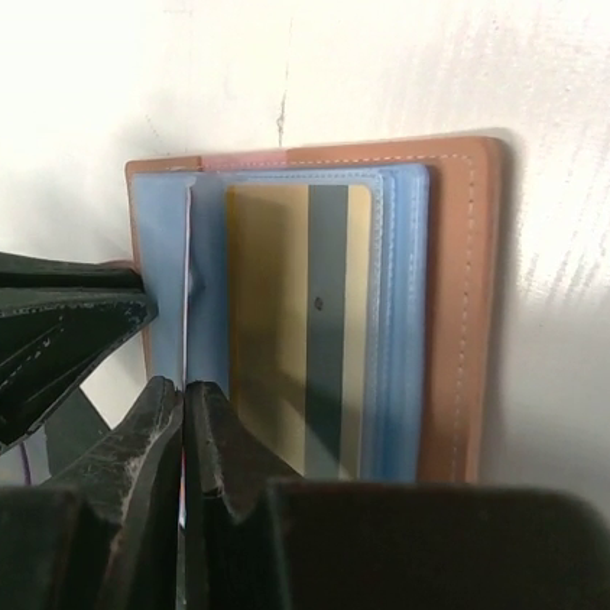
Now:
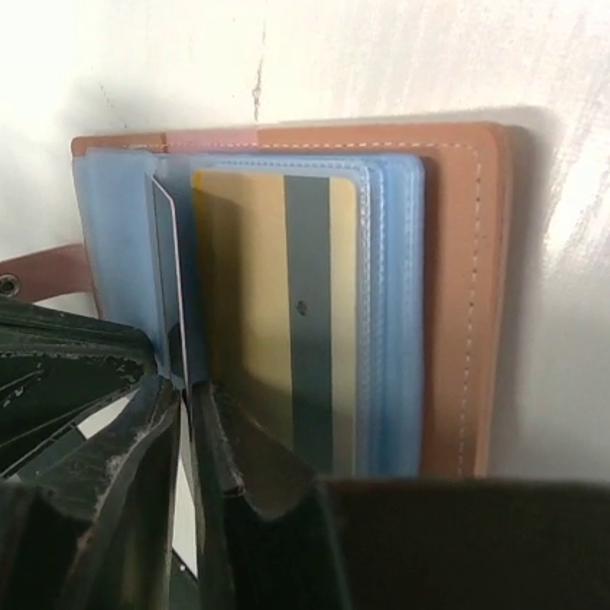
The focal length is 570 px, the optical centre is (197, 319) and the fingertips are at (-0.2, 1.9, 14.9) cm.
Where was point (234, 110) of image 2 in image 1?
[262, 136]
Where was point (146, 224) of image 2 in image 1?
[185, 233]
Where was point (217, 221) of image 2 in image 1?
[247, 227]
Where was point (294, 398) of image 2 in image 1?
[307, 390]
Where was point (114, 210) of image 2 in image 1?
[159, 221]
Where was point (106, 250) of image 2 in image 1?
[150, 255]
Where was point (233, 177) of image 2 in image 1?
[263, 188]
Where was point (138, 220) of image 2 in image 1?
[177, 230]
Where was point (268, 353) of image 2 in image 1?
[286, 346]
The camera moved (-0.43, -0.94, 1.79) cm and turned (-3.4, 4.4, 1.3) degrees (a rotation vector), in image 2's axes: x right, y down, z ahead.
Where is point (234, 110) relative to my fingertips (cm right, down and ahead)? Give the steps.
In image 1: (262, 136)
Lens distortion: small
Corrected for the turn = (262, 136) rotated by (3.4, -4.4, -1.3) degrees = (214, 98)
Shift in x = 214 − 234 = -20 px
Pixels from centre = 214 − 197 = 17 px
Depth = (focal length × move right − pixels from centre × move ahead) / shift = (570 × (-0.43) − 17 × 1.79) / (-20) = (-245.1 − 30.43) / (-20) = -275.53 / (-20) = 13.8 cm
Right of the camera = (x − centre x) × depth / focal length = (234 − 197) × 13.8 / 570 = 0.9 cm
Down from the camera = (y − centre y) × depth / focal length = (110 − 319) × 13.8 / 570 = -5.1 cm
From the fingertips = (right, down, depth) − fingertips = (0.9, -5.1, 13.8) − (-0.2, 1.9, 14.9) = (1.1, -7.0, -1.1) cm
Is that point where the fingertips would close? no
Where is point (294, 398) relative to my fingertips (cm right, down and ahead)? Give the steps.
In image 1: (307, 390)
Lens distortion: small
Corrected for the turn = (307, 390) rotated by (3.4, -4.4, -1.3) degrees = (263, 353)
Shift in y = 353 − 398 = -45 px
Pixels from centre = 353 − 319 = 34 px
Depth = (focal length × move down − pixels from centre × move ahead) / shift = (570 × (-0.94) − 34 × 1.79) / (-45) = (-535.8 − 60.86) / (-45) = -596.66 / (-45) = 13.3 cm
Right of the camera = (x − centre x) × depth / focal length = (294 − 197) × 13.3 / 570 = 2.3 cm
Down from the camera = (y − centre y) × depth / focal length = (398 − 319) × 13.3 / 570 = 1.8 cm
From the fingertips = (right, down, depth) − fingertips = (2.3, 1.8, 13.3) − (-0.2, 1.9, 14.9) = (2.5, -0.1, -1.6) cm
Is that point where the fingertips would close? maybe
